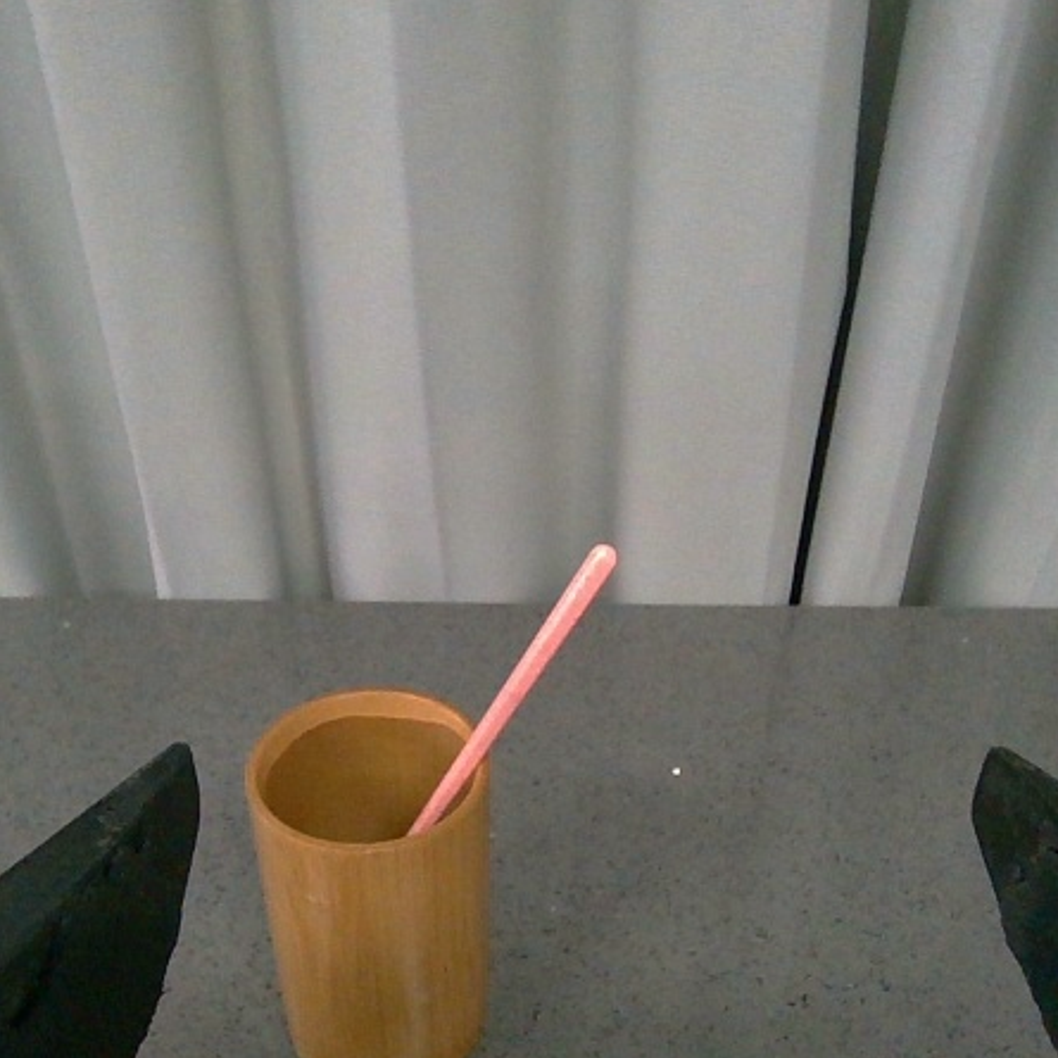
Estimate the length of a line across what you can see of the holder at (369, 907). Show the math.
Actual span ≈ 7.6 cm
Edge pixels: (265, 893), (488, 893)
Span in the image = 488 − 265 = 223 px
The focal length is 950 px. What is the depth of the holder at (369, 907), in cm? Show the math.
Depth = focal length × actual span / span in the image = 950 × 7.6 / 223 = 32.4 cm
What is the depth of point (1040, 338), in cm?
55.9
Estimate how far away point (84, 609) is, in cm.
64.4
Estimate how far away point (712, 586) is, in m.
0.640
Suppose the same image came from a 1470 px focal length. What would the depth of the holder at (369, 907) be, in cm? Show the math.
Depth = focal length × actual span / span in the image = 1470 × 7.6 / 223 = 50.1 cm
